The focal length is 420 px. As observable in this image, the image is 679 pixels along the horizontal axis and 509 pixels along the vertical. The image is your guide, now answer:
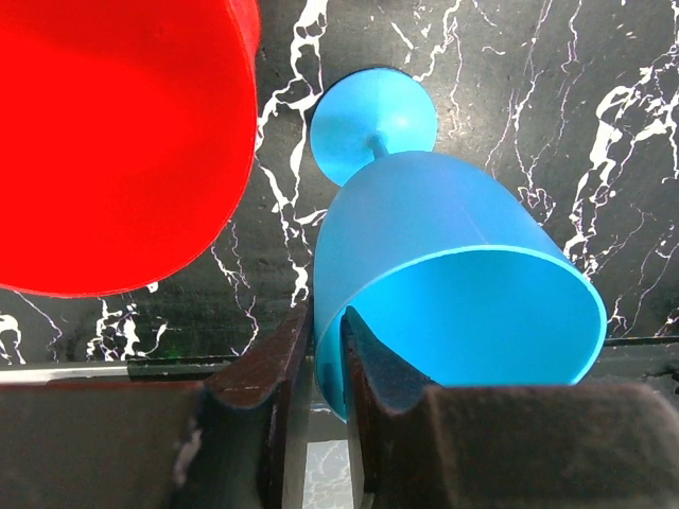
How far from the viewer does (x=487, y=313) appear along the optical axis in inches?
6.26

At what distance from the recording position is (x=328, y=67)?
22.4 cm

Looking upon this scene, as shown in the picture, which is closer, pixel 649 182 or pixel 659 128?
pixel 659 128

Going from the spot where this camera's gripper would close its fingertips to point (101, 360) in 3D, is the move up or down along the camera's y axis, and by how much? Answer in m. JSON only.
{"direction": "down", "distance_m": 0.064}

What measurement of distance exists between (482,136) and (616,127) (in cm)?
8.7

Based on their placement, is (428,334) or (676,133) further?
(676,133)

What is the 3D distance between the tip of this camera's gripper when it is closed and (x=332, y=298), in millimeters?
37

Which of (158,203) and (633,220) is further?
(633,220)

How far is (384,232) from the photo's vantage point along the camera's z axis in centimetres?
11.5

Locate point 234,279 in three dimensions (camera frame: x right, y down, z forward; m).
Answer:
(-0.069, 0.016, 0.298)

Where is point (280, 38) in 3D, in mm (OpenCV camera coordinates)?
(-27, -113, 214)

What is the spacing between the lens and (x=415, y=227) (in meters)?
0.111

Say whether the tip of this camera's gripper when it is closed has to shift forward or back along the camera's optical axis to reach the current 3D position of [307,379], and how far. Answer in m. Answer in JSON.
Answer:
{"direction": "back", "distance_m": 0.034}

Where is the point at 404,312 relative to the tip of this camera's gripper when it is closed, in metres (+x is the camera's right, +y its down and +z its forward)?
(0.033, 0.004, 0.028)

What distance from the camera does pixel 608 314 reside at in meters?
0.351

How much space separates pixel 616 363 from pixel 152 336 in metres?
0.420

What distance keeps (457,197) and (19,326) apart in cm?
33.3

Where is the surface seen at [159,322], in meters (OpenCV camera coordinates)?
(-0.131, 0.050, 0.315)

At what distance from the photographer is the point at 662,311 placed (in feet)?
1.165

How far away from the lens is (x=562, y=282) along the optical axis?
0.128 m

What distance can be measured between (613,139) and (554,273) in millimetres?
186

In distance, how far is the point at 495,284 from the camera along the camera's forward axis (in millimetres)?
160

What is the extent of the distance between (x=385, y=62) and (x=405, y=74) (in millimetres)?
13

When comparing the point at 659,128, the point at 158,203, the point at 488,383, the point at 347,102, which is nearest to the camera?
the point at 158,203

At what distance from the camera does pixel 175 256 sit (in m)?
0.094

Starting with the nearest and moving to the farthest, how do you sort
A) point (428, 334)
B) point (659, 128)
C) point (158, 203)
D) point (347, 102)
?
point (158, 203)
point (428, 334)
point (347, 102)
point (659, 128)

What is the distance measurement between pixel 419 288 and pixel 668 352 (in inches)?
13.97
